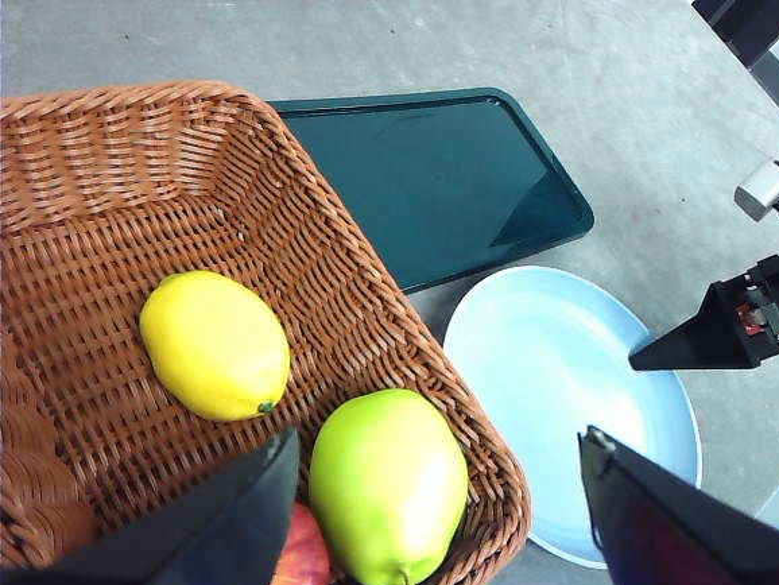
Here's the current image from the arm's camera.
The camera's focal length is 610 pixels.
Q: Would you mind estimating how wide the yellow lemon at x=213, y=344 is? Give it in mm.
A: 76 millimeters
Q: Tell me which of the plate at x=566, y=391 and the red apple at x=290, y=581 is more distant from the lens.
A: The plate
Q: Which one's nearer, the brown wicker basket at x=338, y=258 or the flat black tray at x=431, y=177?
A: The brown wicker basket
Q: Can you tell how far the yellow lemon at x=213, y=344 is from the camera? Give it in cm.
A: 26.9 centimeters
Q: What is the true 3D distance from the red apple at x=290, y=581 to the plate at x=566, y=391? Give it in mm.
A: 384 millimeters
